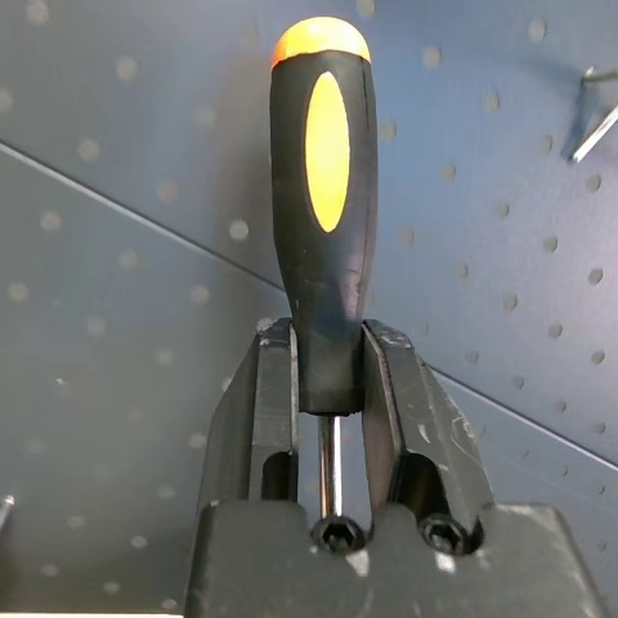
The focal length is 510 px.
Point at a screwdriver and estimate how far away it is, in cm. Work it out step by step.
Location: (322, 193)
Edges: (280, 267), (370, 267)
Apparent size = 370 - 280 = 90 px
True size ~ 2.1 cm
Depth = focal length * true size / apparent size = 510 * 2.1 / 90 = 11.9 cm
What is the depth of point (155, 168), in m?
0.151
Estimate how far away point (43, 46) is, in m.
0.136
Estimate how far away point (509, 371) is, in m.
0.195
